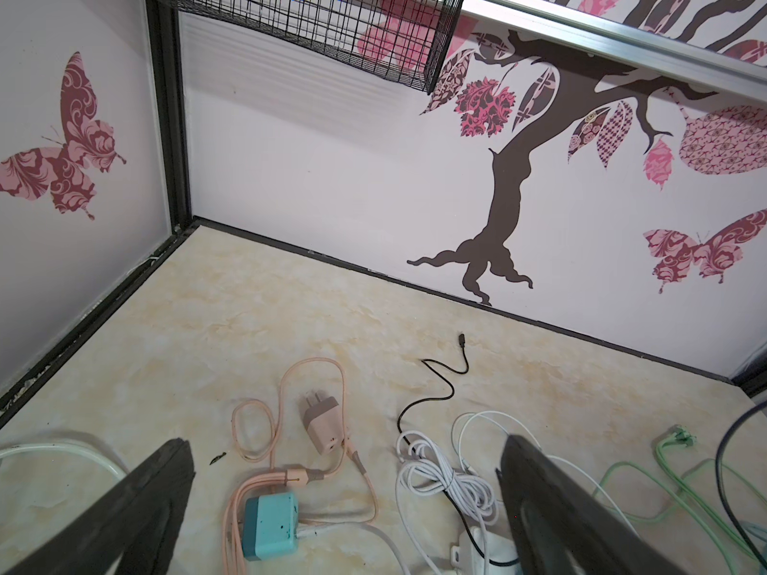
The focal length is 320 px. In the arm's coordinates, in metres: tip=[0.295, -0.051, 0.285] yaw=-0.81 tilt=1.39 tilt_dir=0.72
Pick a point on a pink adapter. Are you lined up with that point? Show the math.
Pink adapter: pixel (322, 423)
Going straight down, the gripper lands: below the image
Error right in the image ≈ 0.034 m
Error up in the image ≈ 0.151 m
Image right, in the arm's axes = (cos(yaw), sin(yaw)) = (cos(-0.81), sin(-0.81)) = (0.689, -0.724)
Image up, in the arm's axes = (-sin(yaw), cos(yaw)) = (0.724, 0.689)
Move = error right · image right + error up · image up = 0.034 · (0.689, -0.724) + 0.151 · (0.724, 0.689) = (0.133, 0.079) m
Goal = tip + move = (0.295, -0.051) + (0.133, 0.079) = (0.428, 0.028) m
Distance to move = √(0.133² + 0.079²) = 0.155 m
Lined up (within 0.02 m)? 0.155 ≥ 0.02, so no
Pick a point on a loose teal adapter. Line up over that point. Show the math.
Loose teal adapter: pixel (269, 518)
Going straight down, the gripper lands: below the image
Error right in the image ≈ -0.010 m
Error up in the image ≈ 0.062 m
Image right, in the arm's axes = (cos(yaw), sin(yaw)) = (cos(-0.81), sin(-0.81)) = (0.689, -0.724)
Image up, in the arm's axes = (-sin(yaw), cos(yaw)) = (0.724, 0.689)
Move = error right · image right + error up · image up = -0.010 · (0.689, -0.724) + 0.062 · (0.724, 0.689) = (0.038, 0.050) m
Goal = tip + move = (0.295, -0.051) + (0.038, 0.050) = (0.333, -0.001) m
Distance to move = √(0.038² + 0.050²) = 0.063 m
Lined up already (within 0.02 m)? 0.063 ≥ 0.02, so no
